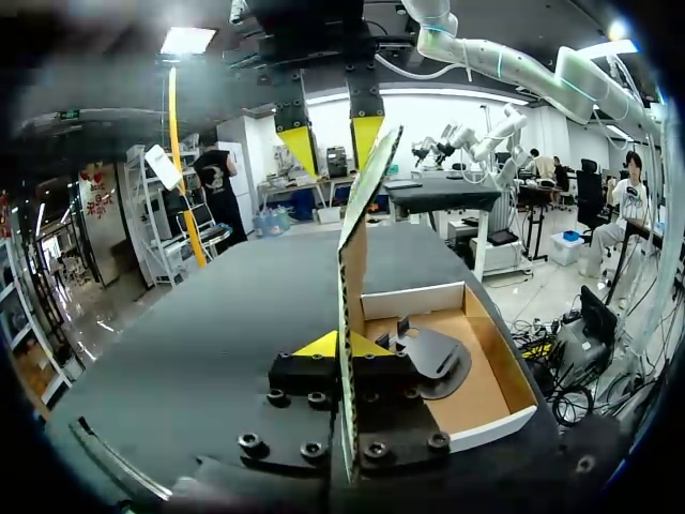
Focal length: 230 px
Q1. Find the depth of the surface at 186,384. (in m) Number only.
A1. 0.192

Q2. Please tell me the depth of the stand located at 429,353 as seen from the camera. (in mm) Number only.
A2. 187

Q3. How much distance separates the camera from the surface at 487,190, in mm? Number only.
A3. 1231

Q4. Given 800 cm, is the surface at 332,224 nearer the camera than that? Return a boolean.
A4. true

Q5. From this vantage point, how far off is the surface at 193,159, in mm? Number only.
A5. 2893

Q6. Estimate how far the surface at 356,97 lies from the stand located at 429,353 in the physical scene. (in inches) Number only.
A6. 8.6

